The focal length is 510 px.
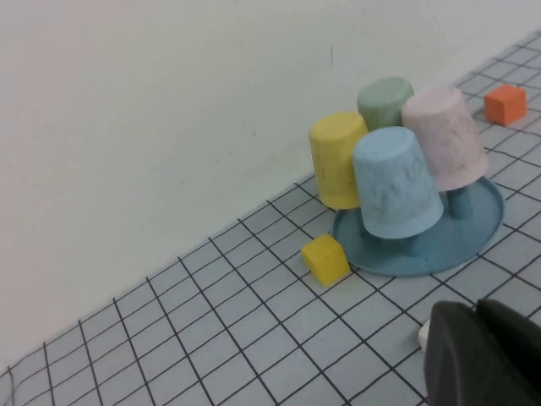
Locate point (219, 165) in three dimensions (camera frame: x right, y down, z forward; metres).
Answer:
(-0.076, -0.061, 0.729)

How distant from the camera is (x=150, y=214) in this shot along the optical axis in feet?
2.334

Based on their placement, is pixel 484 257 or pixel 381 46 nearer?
pixel 484 257

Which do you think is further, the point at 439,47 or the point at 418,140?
the point at 439,47

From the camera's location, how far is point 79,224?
26.43 inches

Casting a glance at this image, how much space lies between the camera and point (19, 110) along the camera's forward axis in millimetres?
581

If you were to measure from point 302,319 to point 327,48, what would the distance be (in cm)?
38.3

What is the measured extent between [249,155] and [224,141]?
0.154 ft

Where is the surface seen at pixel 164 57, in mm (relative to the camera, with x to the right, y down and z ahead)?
(-132, -183, 631)

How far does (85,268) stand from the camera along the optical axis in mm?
701

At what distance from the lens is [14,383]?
66.1 centimetres

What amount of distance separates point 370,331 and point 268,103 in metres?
0.351

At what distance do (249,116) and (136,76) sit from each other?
16.5 cm

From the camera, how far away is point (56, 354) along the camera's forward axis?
680mm

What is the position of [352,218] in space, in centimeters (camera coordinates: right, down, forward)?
(10.7, 1.4, 68.4)

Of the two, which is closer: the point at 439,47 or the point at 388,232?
the point at 388,232

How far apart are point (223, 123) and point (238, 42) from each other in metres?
0.108

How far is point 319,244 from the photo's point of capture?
0.608 m

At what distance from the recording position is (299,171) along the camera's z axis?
31.40 inches

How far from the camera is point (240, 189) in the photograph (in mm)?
762

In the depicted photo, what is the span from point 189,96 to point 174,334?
30.2 centimetres
